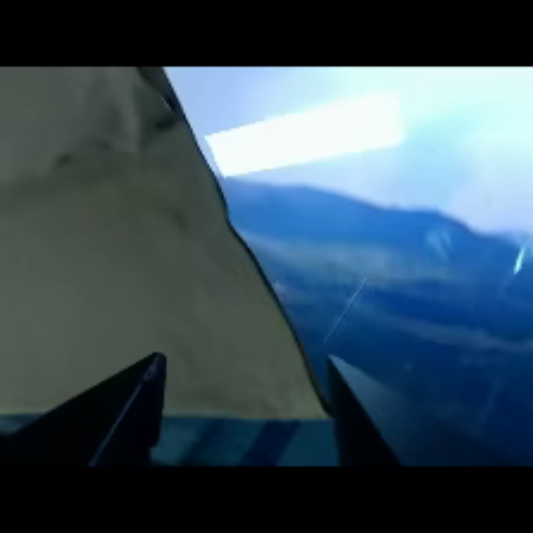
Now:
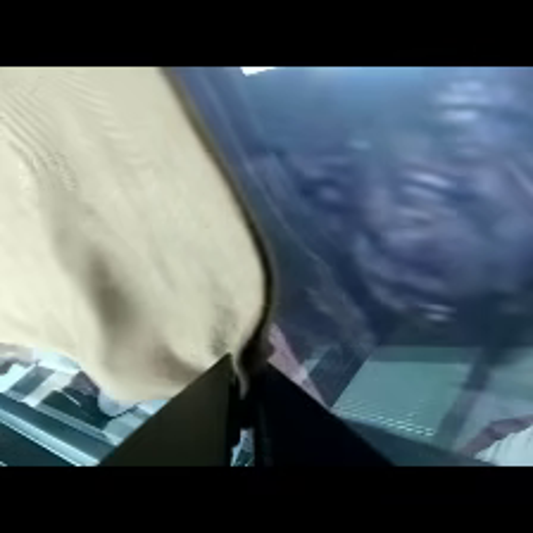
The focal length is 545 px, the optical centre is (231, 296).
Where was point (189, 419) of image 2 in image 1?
on the gripper
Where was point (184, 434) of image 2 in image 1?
on the gripper
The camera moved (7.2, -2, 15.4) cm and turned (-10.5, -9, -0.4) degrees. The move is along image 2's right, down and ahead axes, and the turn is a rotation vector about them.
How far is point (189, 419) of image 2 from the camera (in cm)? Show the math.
Same point in image 1: it moves with the camera, so can't triangulate
Estimated depth ≈ 14.1 cm
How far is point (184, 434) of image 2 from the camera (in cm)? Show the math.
Same point in image 1: it moves with the camera, so can't triangulate
Estimated depth ≈ 13.4 cm
